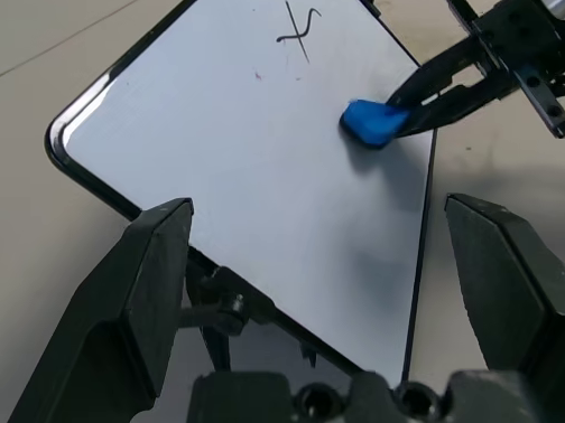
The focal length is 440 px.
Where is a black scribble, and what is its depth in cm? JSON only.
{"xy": [299, 36], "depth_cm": 28.0}
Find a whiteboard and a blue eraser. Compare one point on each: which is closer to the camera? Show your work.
Whiteboard: pixel (222, 116), depth ≈ 21.0 cm
Blue eraser: pixel (373, 122), depth ≈ 27.1 cm
Compare the depths: 21.0 < 27.1
Closer: whiteboard
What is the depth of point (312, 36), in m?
0.290
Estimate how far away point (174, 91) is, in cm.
19.5
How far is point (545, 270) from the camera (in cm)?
8.0
